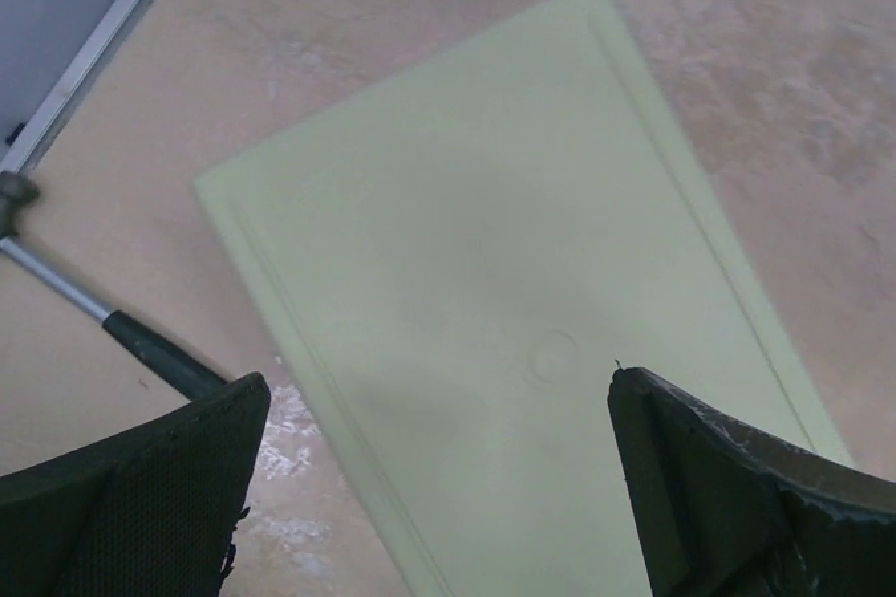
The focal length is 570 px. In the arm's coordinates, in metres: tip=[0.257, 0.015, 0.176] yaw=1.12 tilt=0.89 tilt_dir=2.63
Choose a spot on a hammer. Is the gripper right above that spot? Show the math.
Hammer: pixel (159, 352)
Where the gripper would land: (443, 357)
Offset right in the image ≈ -0.144 m
Offset up in the image ≈ -0.002 m
Image right, in the arm's axes = (cos(yaw), sin(yaw)) = (cos(1.12), sin(1.12)) = (0.436, 0.900)
Image up, in the arm's axes = (-sin(yaw), cos(yaw)) = (-0.900, 0.436)
Move = offset right × image right + offset up × image up = -0.144 × (0.436, 0.900) + (-0.002) × (-0.900, 0.436) = (-0.061, -0.130) m
New position = tip + move = (0.257, 0.015) + (-0.061, -0.130) = (0.196, -0.115) m
Length of the move = √((-0.061)² + (-0.130)²) = 0.144 m
Lined up (within 0.02 m)? 0.144 ≥ 0.02, so no
